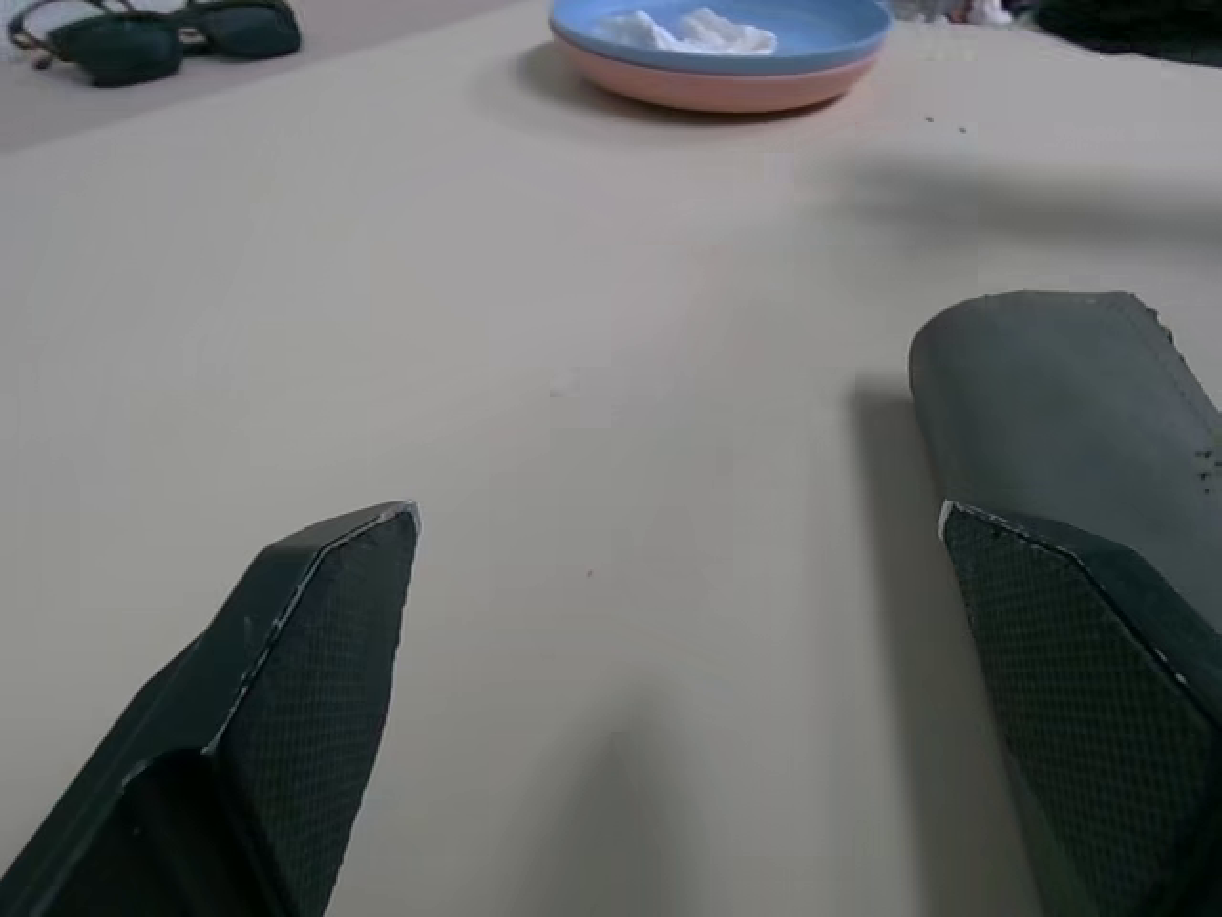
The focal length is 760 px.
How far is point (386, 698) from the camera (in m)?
0.090
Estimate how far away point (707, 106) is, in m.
0.377
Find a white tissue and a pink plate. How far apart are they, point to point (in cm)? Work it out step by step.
White tissue: pixel (707, 33), depth ≈ 45.5 cm
Pink plate: pixel (663, 86), depth ≈ 37.4 cm
Difference across the image ≈ 8.0 cm
Depth difference = 45.5 - 37.4 = 8.1 cm
Total distance = √(difference across the image² + depth difference²) = √(8.0² + 8.1²) = 11.4 cm
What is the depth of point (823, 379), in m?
0.229
